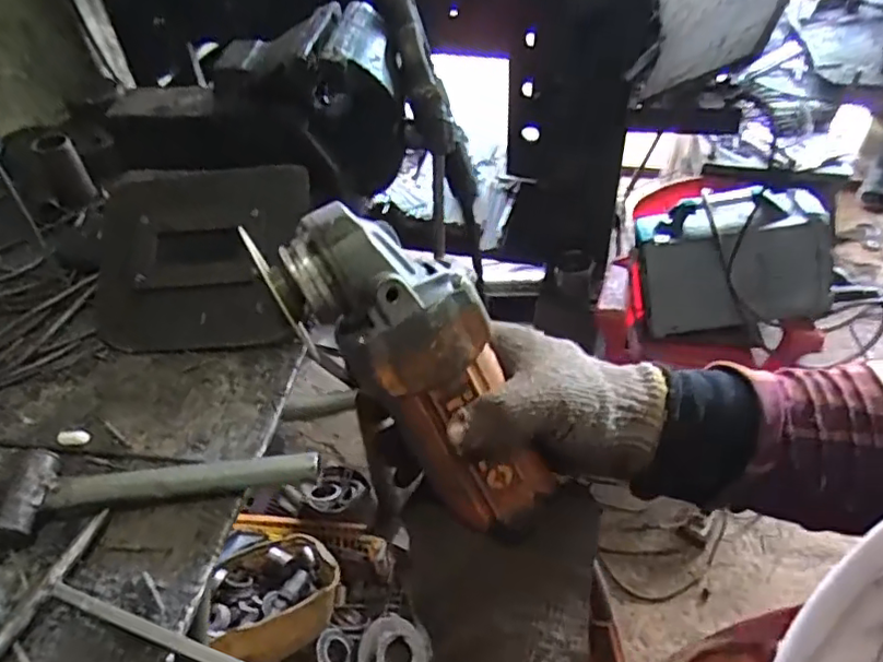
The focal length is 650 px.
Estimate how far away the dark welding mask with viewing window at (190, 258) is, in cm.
64.6
